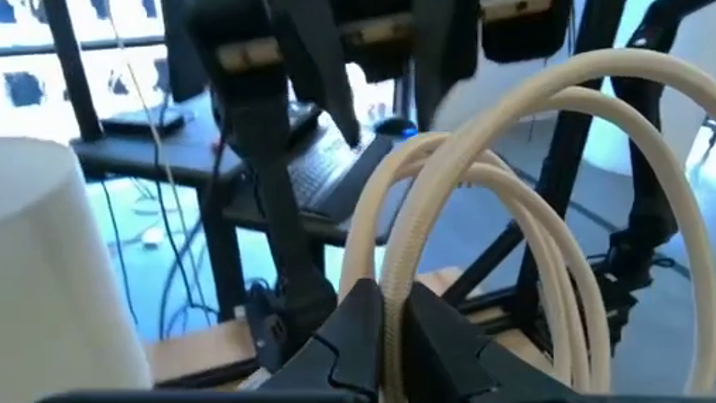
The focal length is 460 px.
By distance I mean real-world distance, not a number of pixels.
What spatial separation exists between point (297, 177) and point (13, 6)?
275.2cm

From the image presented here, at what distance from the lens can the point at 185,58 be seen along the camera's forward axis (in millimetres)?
859

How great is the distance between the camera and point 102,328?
33.8cm

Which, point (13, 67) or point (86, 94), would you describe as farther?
point (13, 67)

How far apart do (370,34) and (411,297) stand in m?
0.178

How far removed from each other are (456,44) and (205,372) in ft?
1.910

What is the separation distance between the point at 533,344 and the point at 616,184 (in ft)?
9.740

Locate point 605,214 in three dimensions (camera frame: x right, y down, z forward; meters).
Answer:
(1.535, 0.081, 2.878)

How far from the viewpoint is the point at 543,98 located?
0.373ft

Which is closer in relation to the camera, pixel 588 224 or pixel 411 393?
pixel 411 393

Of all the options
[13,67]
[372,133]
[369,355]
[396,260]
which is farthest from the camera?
[13,67]

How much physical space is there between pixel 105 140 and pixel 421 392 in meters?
1.155

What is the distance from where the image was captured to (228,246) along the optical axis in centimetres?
99.4

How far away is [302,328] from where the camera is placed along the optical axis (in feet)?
1.813

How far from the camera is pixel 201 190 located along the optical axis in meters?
0.949

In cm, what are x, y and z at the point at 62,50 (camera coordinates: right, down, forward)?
(-62.4, -31.9, 95.1)

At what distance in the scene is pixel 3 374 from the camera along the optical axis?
293 millimetres

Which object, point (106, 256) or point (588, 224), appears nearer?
point (106, 256)

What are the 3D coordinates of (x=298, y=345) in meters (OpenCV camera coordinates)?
(-0.074, 0.180, 0.561)

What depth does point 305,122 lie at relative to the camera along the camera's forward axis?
1.244 meters

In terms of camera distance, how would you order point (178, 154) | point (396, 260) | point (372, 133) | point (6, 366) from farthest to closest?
point (372, 133), point (178, 154), point (6, 366), point (396, 260)

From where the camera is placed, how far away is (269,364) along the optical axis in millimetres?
642

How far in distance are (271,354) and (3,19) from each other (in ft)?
10.248
